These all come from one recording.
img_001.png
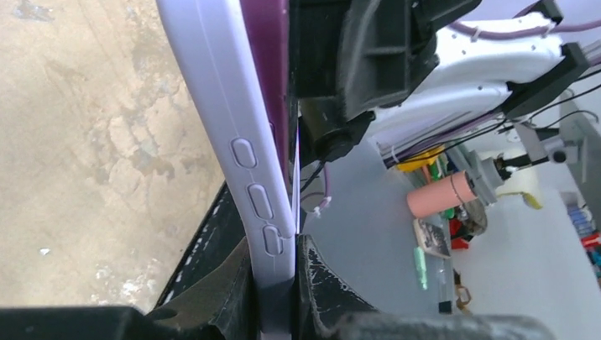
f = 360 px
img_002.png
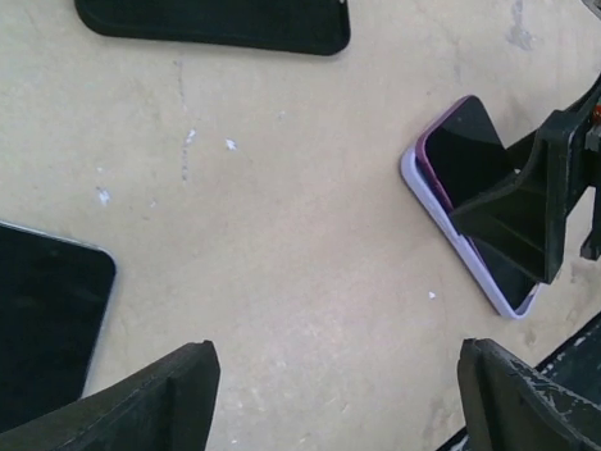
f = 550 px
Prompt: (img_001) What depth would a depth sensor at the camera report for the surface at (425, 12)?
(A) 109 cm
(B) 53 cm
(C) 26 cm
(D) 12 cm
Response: (C) 26 cm

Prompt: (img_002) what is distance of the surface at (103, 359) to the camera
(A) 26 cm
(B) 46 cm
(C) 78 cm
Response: (A) 26 cm

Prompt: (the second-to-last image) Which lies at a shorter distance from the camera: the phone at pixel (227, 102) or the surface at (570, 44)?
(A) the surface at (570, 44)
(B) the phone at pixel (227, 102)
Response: (B) the phone at pixel (227, 102)

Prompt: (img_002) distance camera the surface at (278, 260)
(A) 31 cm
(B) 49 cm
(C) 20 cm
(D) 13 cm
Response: (A) 31 cm

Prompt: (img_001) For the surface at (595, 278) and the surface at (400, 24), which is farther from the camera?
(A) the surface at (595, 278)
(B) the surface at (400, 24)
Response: (A) the surface at (595, 278)

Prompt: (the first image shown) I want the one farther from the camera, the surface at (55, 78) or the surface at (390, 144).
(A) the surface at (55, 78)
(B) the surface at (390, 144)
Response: (B) the surface at (390, 144)

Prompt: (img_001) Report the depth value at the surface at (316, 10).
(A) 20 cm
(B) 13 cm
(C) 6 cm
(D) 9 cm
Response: (A) 20 cm

